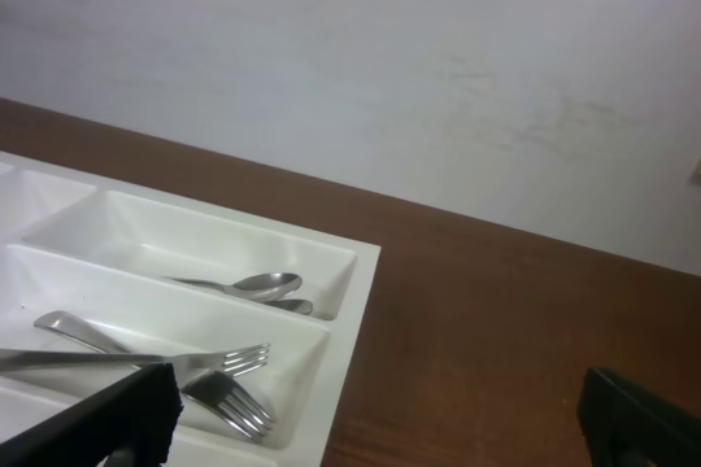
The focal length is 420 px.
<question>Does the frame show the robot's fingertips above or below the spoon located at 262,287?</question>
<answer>In the frame, the robot's fingertips are below the spoon located at 262,287.</answer>
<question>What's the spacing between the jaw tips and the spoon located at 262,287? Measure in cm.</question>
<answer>Close to 28 cm.</answer>
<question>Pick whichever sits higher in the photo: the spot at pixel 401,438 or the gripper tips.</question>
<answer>In the photo, the gripper tips appear higher than the spot at pixel 401,438.</answer>
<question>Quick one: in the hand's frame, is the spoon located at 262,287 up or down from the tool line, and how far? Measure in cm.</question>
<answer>The gripper should go 12 cm down.</answer>
